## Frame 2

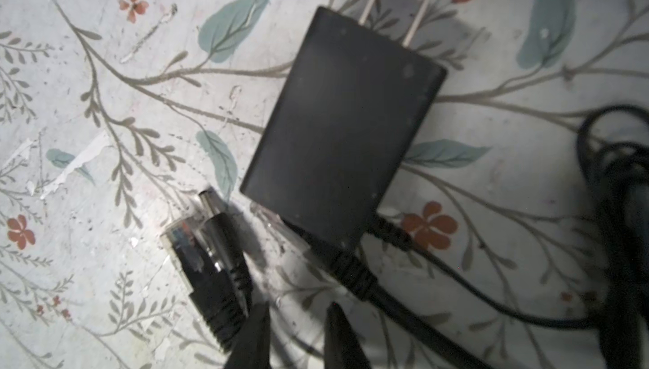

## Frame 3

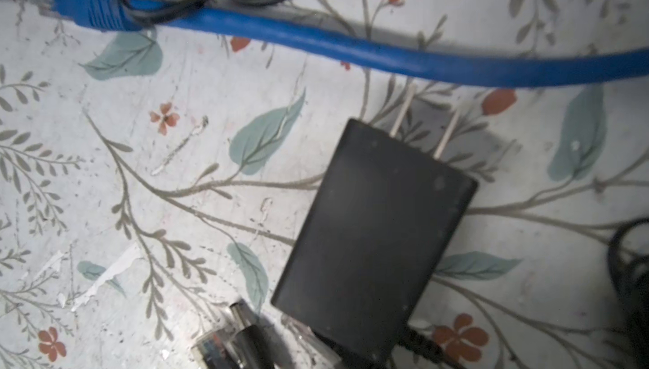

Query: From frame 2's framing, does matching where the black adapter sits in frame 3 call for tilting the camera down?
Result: no
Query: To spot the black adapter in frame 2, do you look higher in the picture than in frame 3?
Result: yes
